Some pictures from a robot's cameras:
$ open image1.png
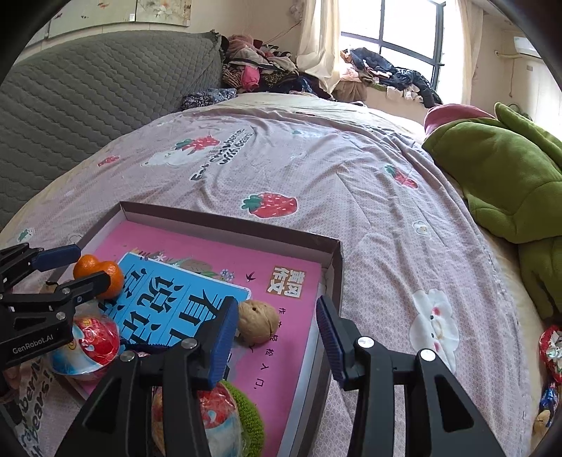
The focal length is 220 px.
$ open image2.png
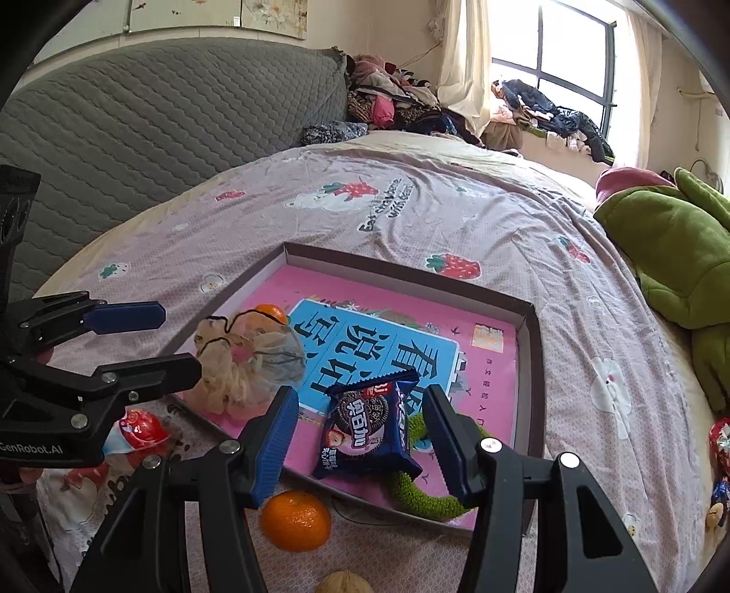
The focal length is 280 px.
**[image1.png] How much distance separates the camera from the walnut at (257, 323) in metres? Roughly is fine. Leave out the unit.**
0.14

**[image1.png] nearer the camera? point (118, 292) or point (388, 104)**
point (118, 292)

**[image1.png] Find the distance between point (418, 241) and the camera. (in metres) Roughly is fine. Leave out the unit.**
0.24

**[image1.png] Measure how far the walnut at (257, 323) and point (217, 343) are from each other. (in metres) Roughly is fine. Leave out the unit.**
0.07

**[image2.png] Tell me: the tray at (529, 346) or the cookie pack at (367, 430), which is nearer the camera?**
cookie pack

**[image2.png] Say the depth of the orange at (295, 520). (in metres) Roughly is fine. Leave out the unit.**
0.12

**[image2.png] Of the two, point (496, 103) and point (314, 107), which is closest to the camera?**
point (314, 107)

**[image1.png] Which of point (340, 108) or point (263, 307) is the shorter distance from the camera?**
point (263, 307)

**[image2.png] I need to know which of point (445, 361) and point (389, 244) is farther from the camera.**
point (389, 244)

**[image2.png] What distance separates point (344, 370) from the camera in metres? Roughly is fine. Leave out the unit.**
0.23

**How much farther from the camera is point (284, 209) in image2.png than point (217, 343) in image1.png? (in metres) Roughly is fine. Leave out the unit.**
0.38

